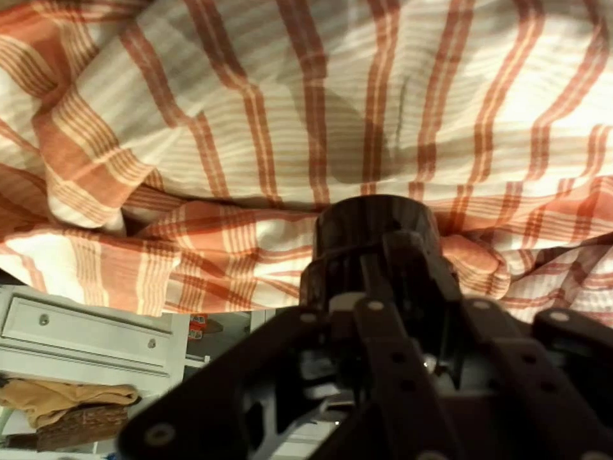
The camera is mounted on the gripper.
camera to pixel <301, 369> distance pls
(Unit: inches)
Looks like 4.6in.
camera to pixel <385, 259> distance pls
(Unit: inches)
Looks like 6.1in.
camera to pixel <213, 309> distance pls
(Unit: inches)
Looks like 14.2in.
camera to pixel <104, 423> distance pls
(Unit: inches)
Looks like 70.0in.
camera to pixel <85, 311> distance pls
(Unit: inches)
Looks like 69.5in.
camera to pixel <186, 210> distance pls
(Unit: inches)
Looks like 10.3in.
